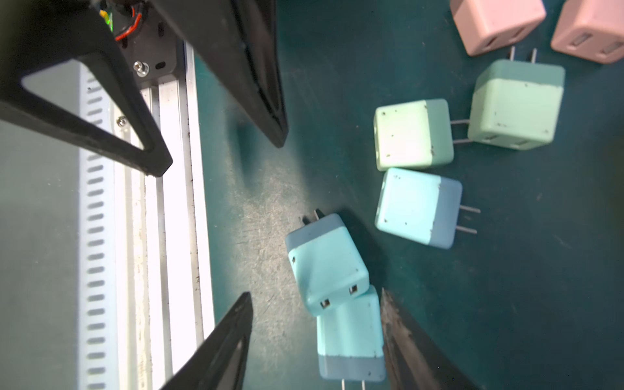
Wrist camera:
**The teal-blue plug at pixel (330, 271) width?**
around 4.0cm

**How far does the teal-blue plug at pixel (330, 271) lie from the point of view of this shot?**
around 12.8cm

